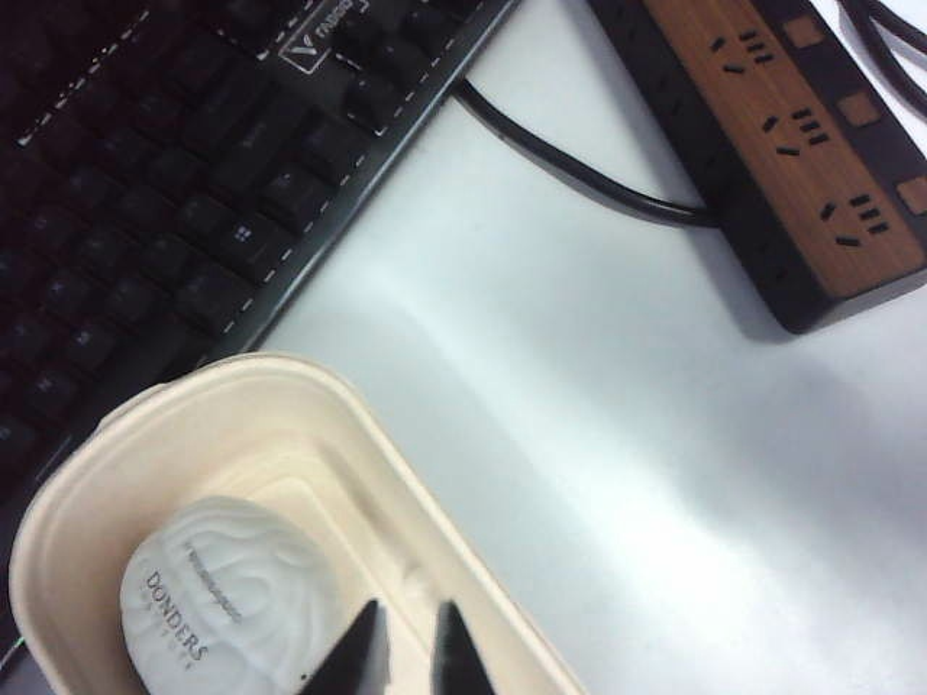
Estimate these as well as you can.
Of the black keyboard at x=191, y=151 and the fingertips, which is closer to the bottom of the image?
the fingertips

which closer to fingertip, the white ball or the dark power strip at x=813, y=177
white ball

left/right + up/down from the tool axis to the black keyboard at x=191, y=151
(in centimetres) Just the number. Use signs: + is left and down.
9.6, -2.6

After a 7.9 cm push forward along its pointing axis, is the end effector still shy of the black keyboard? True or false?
true

